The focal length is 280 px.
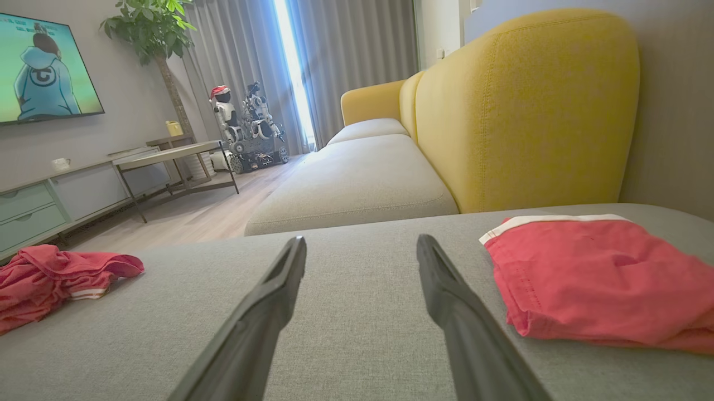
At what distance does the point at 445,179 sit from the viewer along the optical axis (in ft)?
2.60

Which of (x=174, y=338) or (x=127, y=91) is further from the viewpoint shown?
(x=127, y=91)

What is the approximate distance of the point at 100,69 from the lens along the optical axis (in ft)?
7.97

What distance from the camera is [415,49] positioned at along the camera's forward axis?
10.832 feet

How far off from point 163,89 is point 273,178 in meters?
1.93

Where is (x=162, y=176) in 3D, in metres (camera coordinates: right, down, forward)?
(-1.884, -0.450, 2.621)

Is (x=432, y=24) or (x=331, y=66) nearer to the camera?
(x=432, y=24)

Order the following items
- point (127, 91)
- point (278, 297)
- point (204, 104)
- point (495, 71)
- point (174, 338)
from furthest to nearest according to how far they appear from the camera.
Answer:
point (204, 104)
point (127, 91)
point (495, 71)
point (174, 338)
point (278, 297)

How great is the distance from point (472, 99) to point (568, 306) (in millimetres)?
459

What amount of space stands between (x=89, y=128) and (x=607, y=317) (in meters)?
3.38

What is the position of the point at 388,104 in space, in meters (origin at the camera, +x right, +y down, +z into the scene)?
(0.310, -1.179, 2.725)

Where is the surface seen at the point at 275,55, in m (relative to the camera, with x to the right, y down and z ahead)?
(-1.034, -2.123, 3.450)

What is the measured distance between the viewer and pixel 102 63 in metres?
2.46

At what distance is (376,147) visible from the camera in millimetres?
1223

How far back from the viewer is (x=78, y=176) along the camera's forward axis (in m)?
1.89

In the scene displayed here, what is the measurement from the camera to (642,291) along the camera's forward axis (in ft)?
0.61

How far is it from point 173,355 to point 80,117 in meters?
3.10

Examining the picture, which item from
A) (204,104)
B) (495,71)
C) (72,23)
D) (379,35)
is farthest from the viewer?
(204,104)

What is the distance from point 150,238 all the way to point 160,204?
0.88 m

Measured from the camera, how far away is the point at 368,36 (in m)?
3.29

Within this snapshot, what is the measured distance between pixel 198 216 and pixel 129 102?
1.82 metres

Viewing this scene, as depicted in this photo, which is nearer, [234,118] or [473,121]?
[473,121]

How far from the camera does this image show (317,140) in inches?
150.25
